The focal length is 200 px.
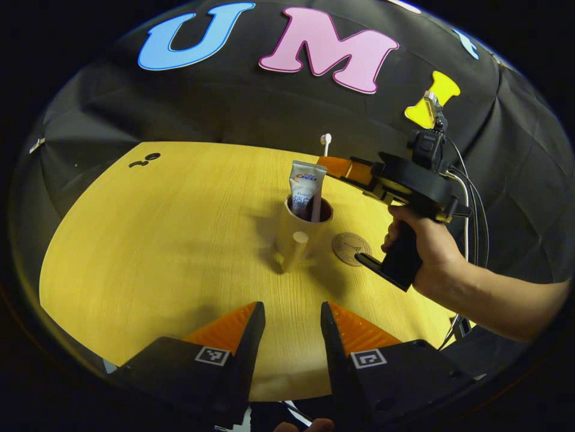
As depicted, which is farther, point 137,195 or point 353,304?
point 137,195

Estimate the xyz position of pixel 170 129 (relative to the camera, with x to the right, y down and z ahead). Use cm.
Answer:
(-41.5, -34.5, 52.1)

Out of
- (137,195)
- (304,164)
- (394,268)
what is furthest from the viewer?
(137,195)

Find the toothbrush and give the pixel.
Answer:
[326,139]

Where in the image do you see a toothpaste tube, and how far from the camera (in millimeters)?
(306,183), 265 millimeters

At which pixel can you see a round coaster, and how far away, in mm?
(350, 248), 371 mm

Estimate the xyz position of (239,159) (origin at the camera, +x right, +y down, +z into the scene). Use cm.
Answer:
(-14.5, -19.2, 54.7)

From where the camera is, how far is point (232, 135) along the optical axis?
0.58m

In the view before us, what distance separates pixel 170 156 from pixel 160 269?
42.6 centimetres

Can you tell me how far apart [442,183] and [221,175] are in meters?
0.47

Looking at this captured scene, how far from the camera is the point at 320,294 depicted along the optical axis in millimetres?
282

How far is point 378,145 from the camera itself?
1.995ft

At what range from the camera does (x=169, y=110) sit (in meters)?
0.45

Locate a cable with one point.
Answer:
(468, 210)

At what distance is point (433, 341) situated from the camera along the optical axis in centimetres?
21.5

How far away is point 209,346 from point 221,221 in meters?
0.30

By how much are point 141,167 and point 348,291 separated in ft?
2.10

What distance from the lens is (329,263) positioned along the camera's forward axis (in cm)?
33.4

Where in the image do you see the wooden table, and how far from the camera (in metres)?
(166, 252), 0.275 metres

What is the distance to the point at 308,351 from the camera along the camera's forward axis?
204 mm

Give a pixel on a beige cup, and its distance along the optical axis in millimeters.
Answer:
[297,234], 237 millimeters

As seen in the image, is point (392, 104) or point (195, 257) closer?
point (195, 257)

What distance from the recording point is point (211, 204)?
383 millimetres
